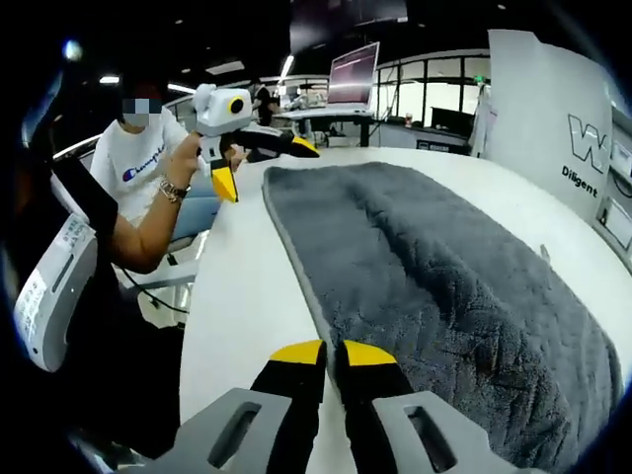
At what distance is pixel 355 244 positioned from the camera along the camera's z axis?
0.19m

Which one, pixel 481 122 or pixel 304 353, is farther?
pixel 481 122

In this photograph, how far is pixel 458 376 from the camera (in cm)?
8.7

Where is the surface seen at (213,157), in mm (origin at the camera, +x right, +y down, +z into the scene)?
(-138, -108, 210)

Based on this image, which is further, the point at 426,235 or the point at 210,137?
the point at 210,137

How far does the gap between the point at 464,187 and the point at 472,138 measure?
224.5cm

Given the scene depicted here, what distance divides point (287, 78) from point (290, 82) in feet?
0.57

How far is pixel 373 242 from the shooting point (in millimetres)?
196

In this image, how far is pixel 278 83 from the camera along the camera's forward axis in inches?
182.12

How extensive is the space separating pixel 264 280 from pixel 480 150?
2.65 meters

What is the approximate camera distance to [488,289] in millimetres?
128

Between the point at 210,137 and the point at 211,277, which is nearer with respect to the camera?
the point at 211,277

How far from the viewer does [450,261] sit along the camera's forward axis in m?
0.15

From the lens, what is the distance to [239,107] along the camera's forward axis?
22.1 centimetres

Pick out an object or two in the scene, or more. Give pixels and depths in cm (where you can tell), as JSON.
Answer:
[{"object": "monitor", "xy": [353, 74], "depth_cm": 52.3}, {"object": "person", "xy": [137, 169]}, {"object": "towel", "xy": [443, 276], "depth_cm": 14.1}]

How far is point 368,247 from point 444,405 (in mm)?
151

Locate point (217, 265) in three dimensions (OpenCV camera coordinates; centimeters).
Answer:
(-10.6, 1.9, 18.2)

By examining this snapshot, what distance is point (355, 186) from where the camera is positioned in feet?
0.97
